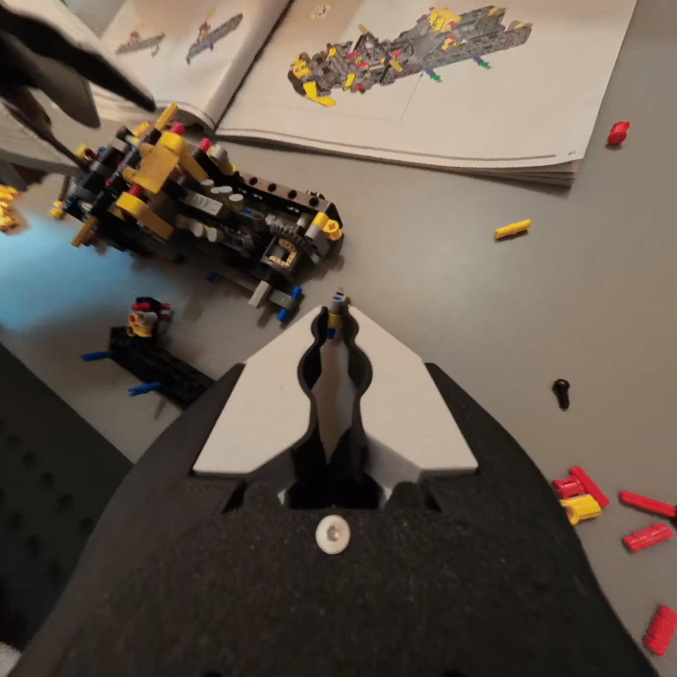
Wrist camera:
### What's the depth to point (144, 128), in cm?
It's about 26.4 cm away.

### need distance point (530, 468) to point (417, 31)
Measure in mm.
approx 293 mm

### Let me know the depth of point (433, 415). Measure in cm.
Around 7.6 cm.

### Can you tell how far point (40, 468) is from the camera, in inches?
6.6 in or so.

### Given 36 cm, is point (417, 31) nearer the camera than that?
Yep

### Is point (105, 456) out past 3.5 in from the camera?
Yep

